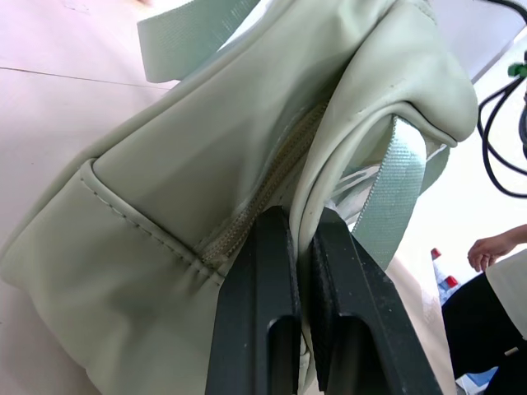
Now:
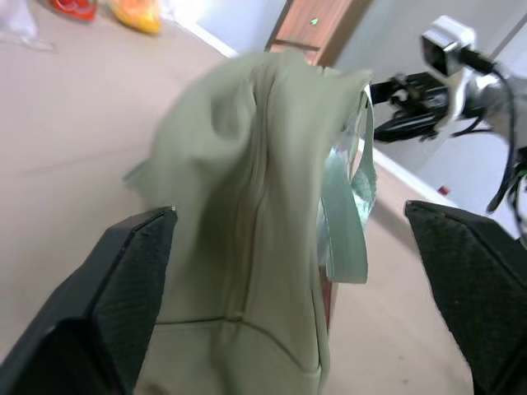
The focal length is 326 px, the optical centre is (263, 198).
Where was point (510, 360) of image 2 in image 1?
on the gripper
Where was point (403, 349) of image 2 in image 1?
hidden
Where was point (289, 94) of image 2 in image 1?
out of view
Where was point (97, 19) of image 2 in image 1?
out of view
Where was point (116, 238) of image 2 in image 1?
on the gripper
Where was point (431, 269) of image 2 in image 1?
on the gripper
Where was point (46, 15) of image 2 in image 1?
out of view
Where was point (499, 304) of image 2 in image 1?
on the gripper
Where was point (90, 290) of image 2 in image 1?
on the gripper
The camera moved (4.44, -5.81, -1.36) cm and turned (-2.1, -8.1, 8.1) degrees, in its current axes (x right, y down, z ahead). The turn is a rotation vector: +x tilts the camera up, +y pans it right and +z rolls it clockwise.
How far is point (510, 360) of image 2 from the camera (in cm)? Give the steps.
Same point in image 1: it moves with the camera, so can't triangulate
Depth ≈ 6.3 cm
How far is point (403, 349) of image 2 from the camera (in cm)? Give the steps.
Same point in image 1: hidden, so can't triangulate
Depth ≈ 27.1 cm
